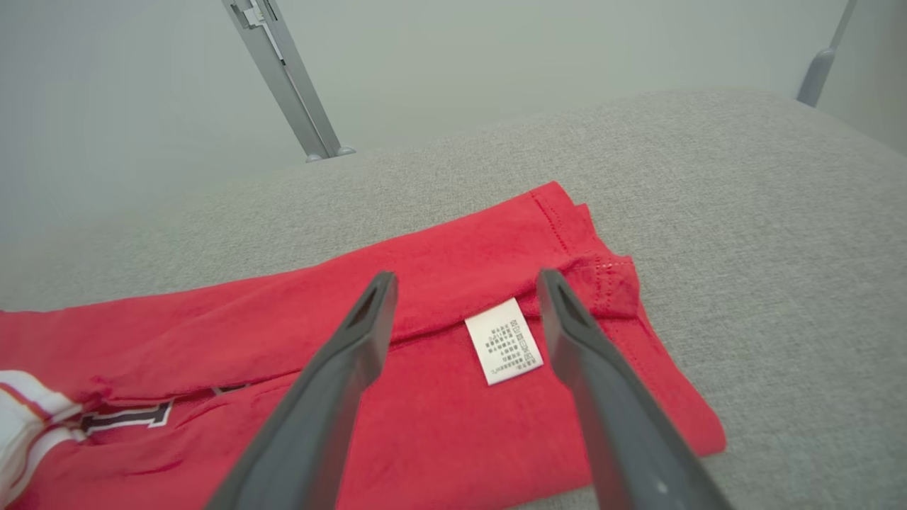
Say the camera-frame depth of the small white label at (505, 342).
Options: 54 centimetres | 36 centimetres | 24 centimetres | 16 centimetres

16 centimetres

